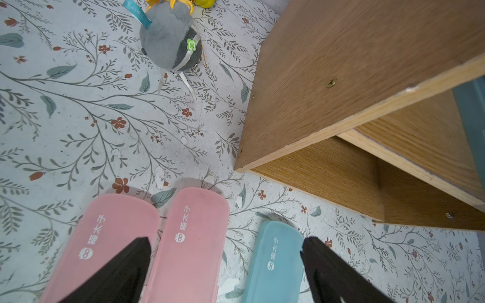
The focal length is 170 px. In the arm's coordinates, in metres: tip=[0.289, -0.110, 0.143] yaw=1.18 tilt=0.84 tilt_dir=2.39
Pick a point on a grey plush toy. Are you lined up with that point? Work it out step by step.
Grey plush toy: at (170, 39)
Where the gripper would land if lowered vertically: (194, 225)
Offset right in the picture ~ -0.049 m
Offset up in the picture ~ 0.202 m
Picture right, in the arm's axes = (cos(yaw), sin(yaw)) = (cos(1.18), sin(1.18)) = (0.381, 0.925)
Picture up, in the arm's axes = (-sin(yaw), cos(yaw)) = (-0.925, 0.381)
Move = offset right * picture right + offset up * picture up = -0.049 * (0.381, 0.925) + 0.202 * (-0.925, 0.381) = (-0.206, 0.032) m
New position = tip + move = (0.289, -0.110) + (-0.206, 0.032) = (0.083, -0.078) m
Length of the move = sqrt((-0.206)**2 + 0.032**2) = 0.208 m
Lined up (within 0.02 m)? 0.208 >= 0.02, so no
